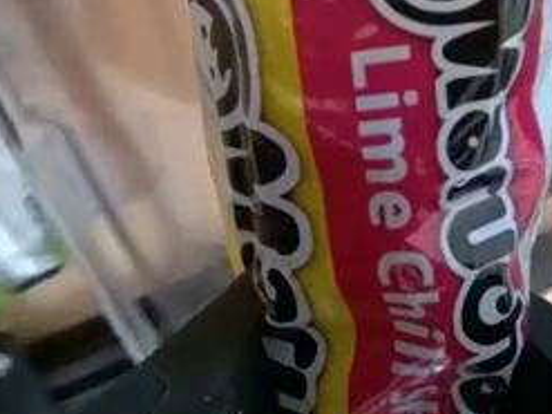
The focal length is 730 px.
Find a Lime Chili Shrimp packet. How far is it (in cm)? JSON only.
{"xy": [410, 104], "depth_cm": 6.9}
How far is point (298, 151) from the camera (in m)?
0.07
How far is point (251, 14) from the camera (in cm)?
6.8
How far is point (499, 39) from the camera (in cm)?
6.8
